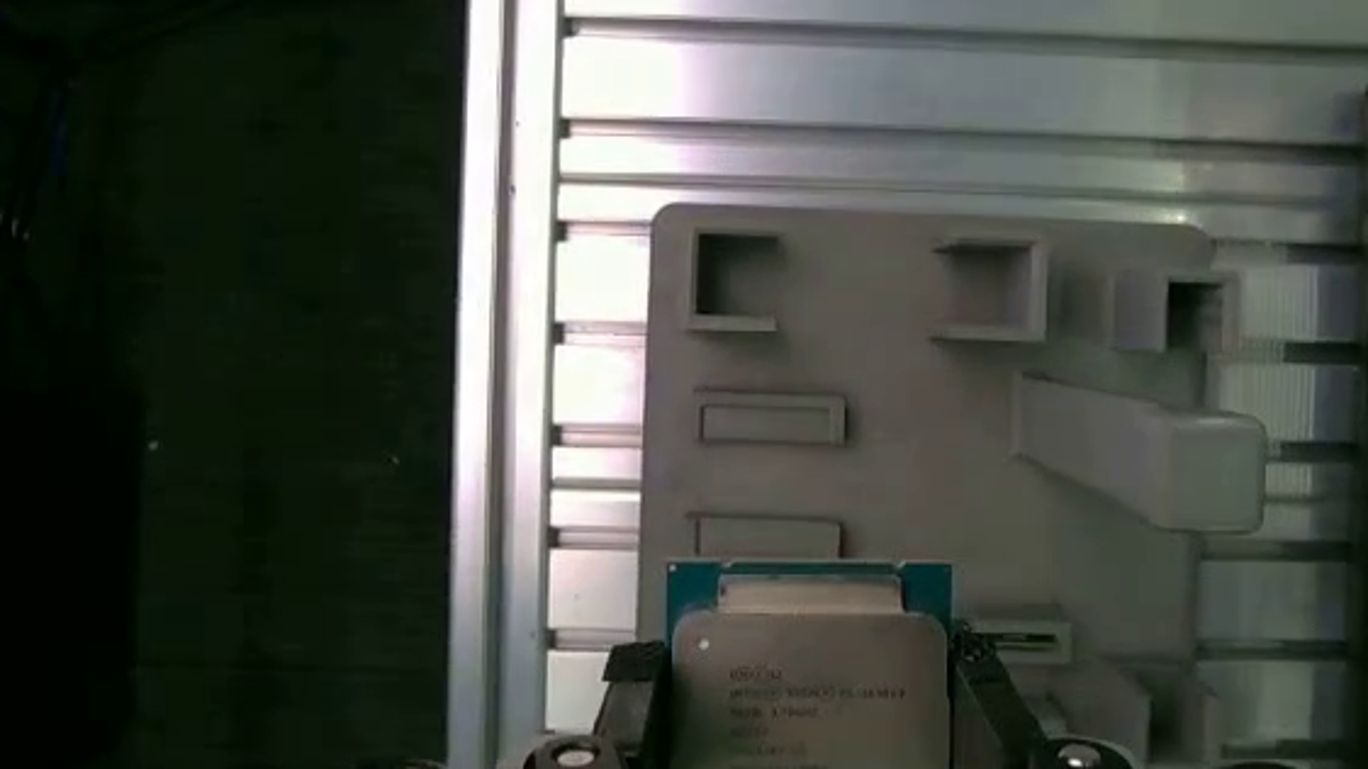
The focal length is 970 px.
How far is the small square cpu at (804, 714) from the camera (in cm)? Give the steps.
Real size: about 4.2 cm
Opposite edges: (676, 713), (948, 717)
Size in pixels = sqrt((948 - 676)^2 + (717 - 713)^2) = 272 px
Distance from the camera = focal length * real size / size in pixels = 970 * 4.2 / 272 = 15.0 cm
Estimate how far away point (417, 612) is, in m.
1.176
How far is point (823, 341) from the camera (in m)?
0.372
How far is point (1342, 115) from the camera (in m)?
0.383
